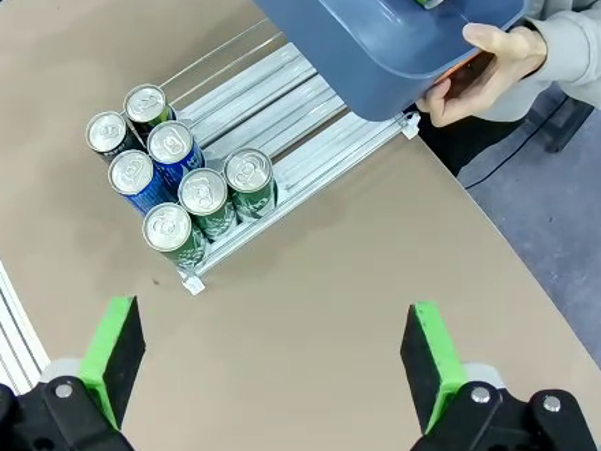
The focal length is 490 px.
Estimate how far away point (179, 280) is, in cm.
62.1
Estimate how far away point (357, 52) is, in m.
0.368
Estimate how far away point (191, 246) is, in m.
0.531
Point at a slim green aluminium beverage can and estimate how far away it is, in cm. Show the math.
Position in the image: (247, 166)
Endpoints: (232, 190), (274, 176)
Span in pixels = sqrt((274 - 232)**2 + (190 - 176)**2) = 44 px
Physical span ~ 4.6 cm
Depth = focal length * physical span / span in pixels = 490 * 4.6 / 44 = 51.2 cm
